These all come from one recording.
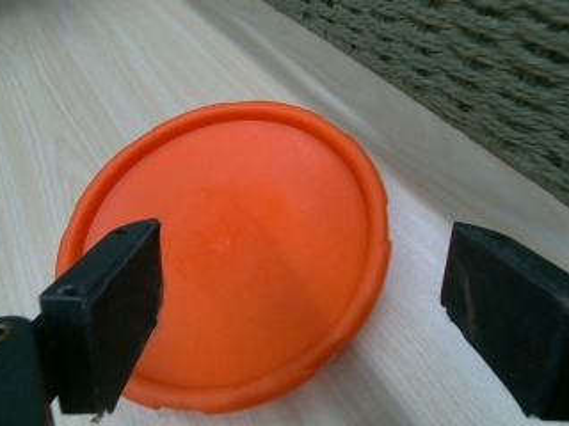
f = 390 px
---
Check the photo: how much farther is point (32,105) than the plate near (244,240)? 94 millimeters
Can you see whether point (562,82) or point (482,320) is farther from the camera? point (562,82)
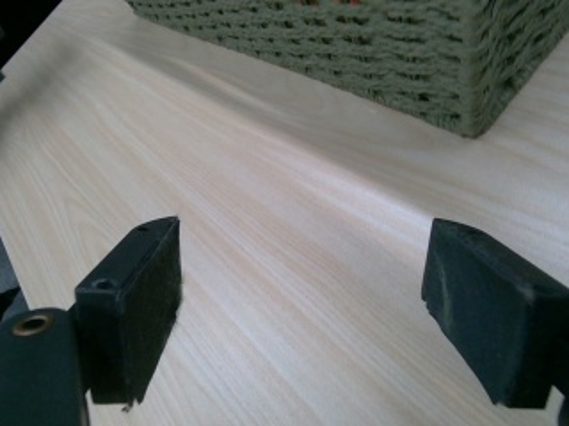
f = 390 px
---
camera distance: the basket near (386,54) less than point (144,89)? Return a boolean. true
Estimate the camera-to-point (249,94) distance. 271 millimeters
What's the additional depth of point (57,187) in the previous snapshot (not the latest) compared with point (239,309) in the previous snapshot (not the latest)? 66 millimeters
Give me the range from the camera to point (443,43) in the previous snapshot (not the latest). 177 millimeters
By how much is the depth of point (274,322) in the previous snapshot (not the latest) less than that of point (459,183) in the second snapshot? 26 millimeters
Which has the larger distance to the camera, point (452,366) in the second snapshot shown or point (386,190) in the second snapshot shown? point (386,190) in the second snapshot shown
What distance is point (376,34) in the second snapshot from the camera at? 172 millimeters
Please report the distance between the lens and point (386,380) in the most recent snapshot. 159 millimeters
